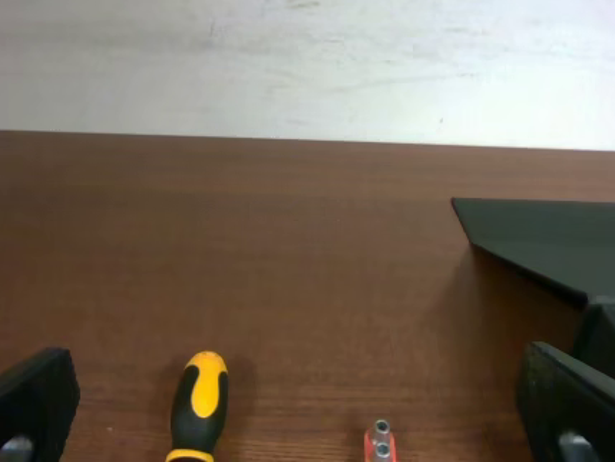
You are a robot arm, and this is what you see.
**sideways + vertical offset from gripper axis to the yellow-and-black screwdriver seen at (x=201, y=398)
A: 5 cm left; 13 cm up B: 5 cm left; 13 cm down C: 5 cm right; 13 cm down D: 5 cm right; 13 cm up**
B

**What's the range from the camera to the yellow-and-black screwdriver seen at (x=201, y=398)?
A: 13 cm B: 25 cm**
B

